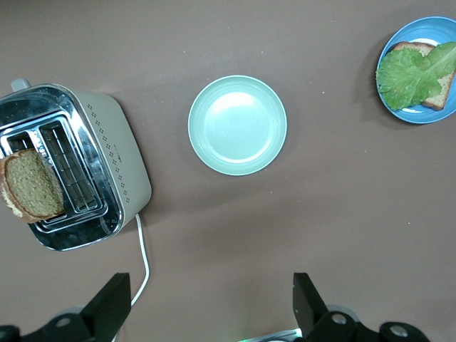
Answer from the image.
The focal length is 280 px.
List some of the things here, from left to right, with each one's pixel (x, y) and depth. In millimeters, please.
- bread slice: [32, 190], 399 mm
- white and chrome toaster: [86, 138], 405 mm
- mint green plate: [237, 125], 574 mm
- green lettuce leaf: [405, 78], 518 mm
- blue plate: [434, 30], 541 mm
- bread slice: [438, 102], 546 mm

